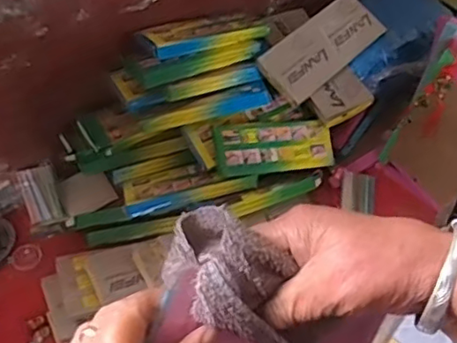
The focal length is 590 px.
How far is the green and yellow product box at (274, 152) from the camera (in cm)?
86.0
